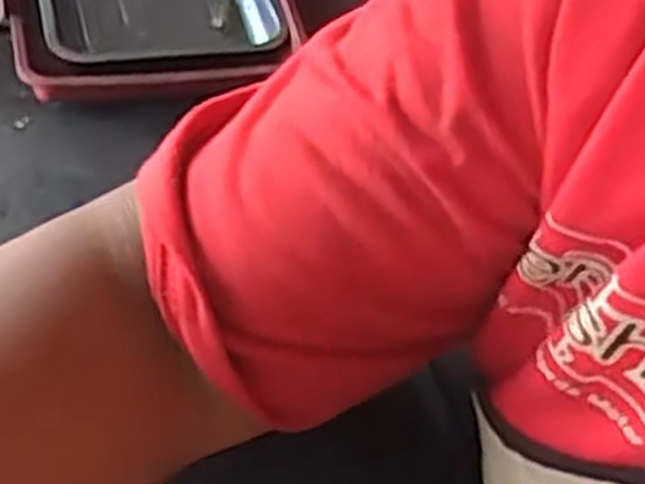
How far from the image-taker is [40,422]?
28.4cm

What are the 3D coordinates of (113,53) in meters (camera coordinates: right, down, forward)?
(-0.228, -0.204, 1.044)

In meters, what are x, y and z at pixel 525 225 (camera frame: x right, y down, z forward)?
(0.050, -0.004, 0.266)

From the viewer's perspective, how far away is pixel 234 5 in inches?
46.12

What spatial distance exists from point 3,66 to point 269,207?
883 millimetres

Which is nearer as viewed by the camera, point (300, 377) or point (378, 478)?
point (300, 377)

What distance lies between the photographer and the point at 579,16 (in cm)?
22.6

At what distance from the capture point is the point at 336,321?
0.287 metres

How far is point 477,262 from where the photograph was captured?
0.275 m

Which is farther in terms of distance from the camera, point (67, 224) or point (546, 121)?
point (67, 224)

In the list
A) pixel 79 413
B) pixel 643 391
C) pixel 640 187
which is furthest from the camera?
pixel 79 413

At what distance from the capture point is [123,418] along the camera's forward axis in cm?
30.5

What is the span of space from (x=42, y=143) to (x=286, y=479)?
0.699 metres

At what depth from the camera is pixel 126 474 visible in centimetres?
31.0

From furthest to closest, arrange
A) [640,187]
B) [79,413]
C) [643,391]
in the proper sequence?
[79,413] → [643,391] → [640,187]

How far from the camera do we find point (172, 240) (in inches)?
11.48

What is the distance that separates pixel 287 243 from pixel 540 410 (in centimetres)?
8.2

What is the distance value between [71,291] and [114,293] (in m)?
0.014

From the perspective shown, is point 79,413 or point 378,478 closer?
point 79,413

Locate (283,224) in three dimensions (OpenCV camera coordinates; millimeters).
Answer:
(-12, -5, 278)

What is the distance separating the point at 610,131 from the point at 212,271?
11.6 cm

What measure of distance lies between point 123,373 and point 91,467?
0.031 m

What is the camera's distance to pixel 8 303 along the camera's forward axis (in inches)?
11.38
